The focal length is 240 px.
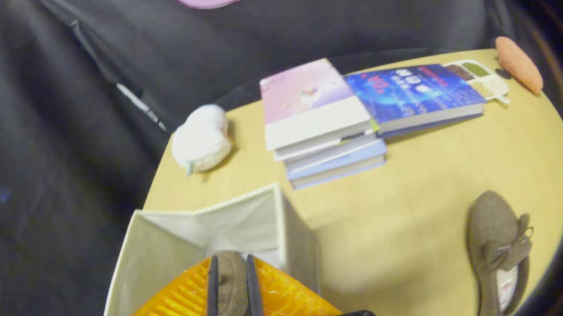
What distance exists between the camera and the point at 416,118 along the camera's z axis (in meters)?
0.34

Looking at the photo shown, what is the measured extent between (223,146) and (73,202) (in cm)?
39.6

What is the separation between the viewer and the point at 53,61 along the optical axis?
379 millimetres

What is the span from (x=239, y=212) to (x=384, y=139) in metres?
0.31

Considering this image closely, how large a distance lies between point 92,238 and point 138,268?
14.70 inches

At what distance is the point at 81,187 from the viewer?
0.43 meters

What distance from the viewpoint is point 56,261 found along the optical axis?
29.8cm

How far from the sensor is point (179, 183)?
513mm

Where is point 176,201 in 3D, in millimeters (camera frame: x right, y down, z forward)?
(-226, 108, 478)

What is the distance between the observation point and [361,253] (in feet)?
0.93

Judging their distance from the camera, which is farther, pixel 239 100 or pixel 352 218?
pixel 239 100

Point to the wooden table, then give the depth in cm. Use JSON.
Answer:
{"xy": [416, 221], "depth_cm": 28.5}

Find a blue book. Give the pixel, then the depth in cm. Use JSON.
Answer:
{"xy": [416, 93], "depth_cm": 37.3}

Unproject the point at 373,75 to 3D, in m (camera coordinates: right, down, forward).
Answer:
(0.197, -0.193, 0.443)

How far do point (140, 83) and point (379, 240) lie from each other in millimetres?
788

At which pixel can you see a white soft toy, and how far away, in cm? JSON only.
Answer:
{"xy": [202, 139], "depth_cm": 45.0}

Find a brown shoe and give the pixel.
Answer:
(229, 298)

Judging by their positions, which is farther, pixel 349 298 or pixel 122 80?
pixel 122 80

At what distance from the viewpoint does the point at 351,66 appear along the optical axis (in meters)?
0.72

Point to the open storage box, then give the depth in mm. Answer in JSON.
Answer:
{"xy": [167, 244], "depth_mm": 256}

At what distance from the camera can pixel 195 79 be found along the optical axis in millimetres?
679
